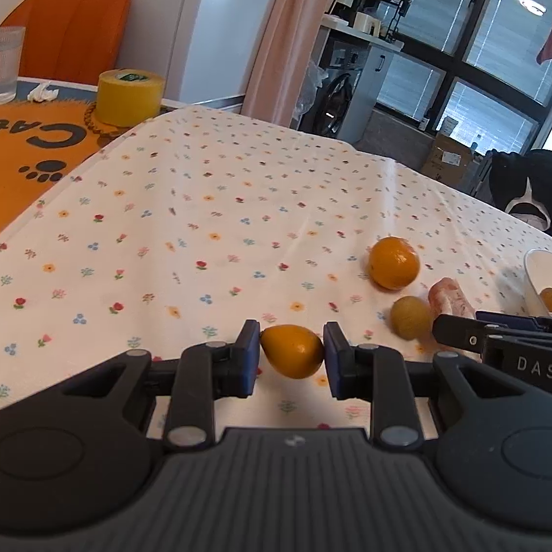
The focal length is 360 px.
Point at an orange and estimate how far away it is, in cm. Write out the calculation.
Location: (393, 267)
Opposite edges: (375, 244), (409, 283)
Size in pixels = sqrt((409 - 375)^2 + (283 - 244)^2) = 52 px
Physical size ≈ 3.7 cm
Distance = focal length * physical size / size in pixels = 360 * 3.7 / 52 = 25.6 cm
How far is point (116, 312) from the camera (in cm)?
17.1
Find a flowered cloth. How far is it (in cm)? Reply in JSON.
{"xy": [206, 220], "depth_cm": 25.9}
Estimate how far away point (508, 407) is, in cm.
6.1
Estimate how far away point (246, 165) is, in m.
0.349
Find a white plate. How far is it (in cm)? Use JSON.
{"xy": [547, 269], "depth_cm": 32.6}
